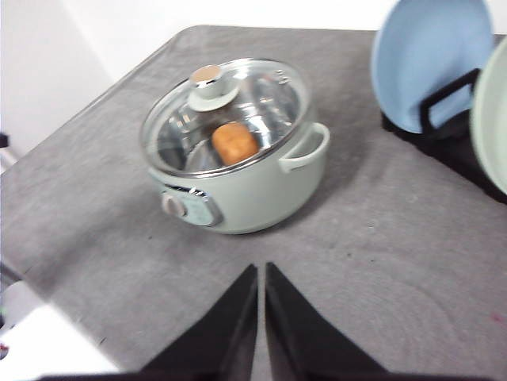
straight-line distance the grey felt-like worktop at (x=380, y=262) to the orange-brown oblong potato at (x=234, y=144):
0.24 metres.
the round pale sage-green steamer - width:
0.21 metres.
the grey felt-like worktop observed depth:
0.42 metres.
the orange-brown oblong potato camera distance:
0.49 metres.
